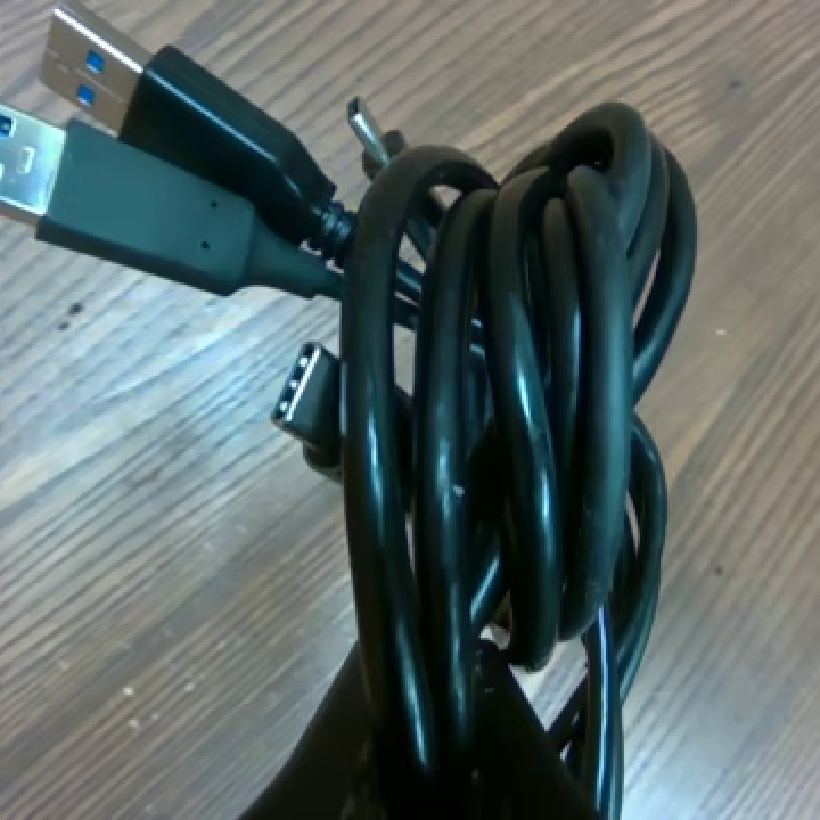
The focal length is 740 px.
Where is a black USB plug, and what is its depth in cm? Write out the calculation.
Pixel: (112, 206)
Edges: (116, 263), (152, 157)
Apparent span = sqrt((152 - 116)^2 + (263 - 157)^2) = 112 px
Real span: about 1.4 cm
Distance from the camera = focal length * real span / apparent span = 740 * 1.4 / 112 = 9.2 cm
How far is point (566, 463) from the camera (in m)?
0.08
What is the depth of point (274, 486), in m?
0.27
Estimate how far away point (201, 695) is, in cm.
25.4
